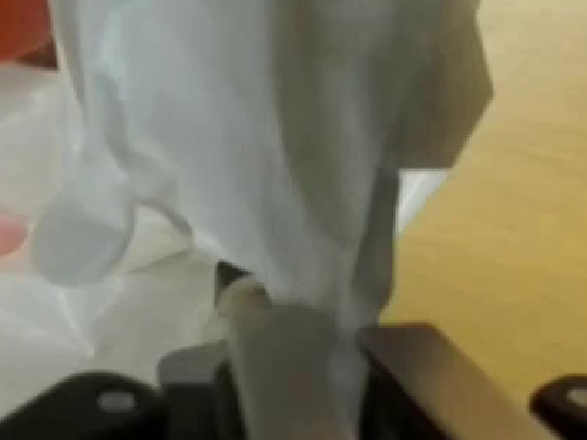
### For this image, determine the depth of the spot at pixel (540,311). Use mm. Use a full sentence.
The spot at pixel (540,311) lies at roughly 424 millimetres from the camera.

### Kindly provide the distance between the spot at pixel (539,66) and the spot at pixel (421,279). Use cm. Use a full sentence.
Going straight from the spot at pixel (539,66) to the spot at pixel (421,279) covers 10.2 centimetres.

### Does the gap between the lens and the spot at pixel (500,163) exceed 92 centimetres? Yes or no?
No.

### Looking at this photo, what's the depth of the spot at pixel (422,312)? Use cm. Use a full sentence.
The spot at pixel (422,312) sits 43.1 centimetres from the camera.

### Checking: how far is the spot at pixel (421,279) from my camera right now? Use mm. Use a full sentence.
From the lens, the spot at pixel (421,279) is about 420 millimetres away.

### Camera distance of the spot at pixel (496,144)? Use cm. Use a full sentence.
The z-distance from the camera to the spot at pixel (496,144) is 37.6 centimetres.

